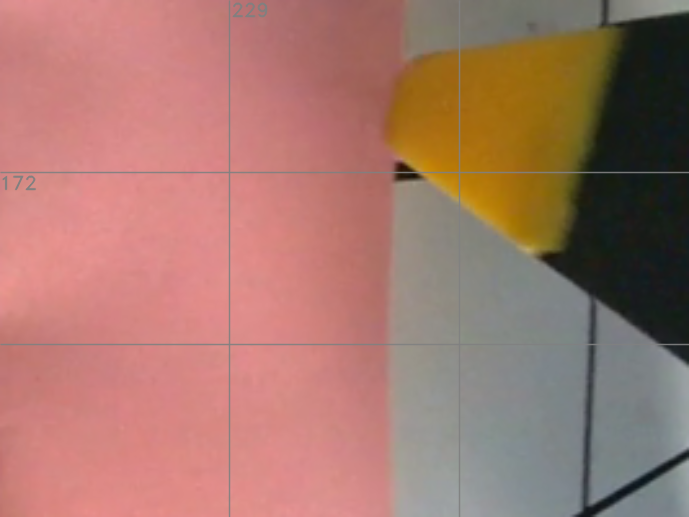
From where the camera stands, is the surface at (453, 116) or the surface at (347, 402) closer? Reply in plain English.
The surface at (453, 116) is closer.
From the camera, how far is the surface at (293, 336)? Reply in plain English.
Approximately 7 in.
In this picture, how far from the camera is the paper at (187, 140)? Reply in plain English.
About 6 in.
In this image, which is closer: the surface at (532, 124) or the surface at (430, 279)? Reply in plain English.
The surface at (532, 124), by the look of it.
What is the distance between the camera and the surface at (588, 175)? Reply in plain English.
5 in or so.
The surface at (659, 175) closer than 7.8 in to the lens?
yes
